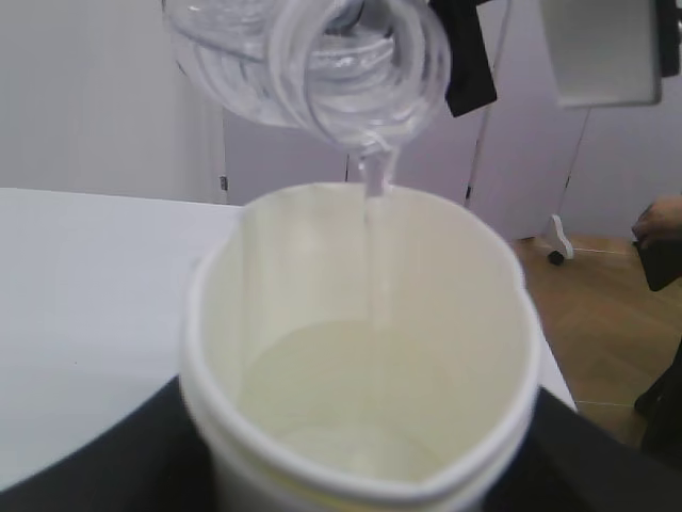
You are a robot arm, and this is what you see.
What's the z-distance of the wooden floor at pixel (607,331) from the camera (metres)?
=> Roughly 1.57 m.
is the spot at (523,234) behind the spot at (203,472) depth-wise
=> Yes.
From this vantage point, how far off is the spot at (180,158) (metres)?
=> Roughly 1.22 m.
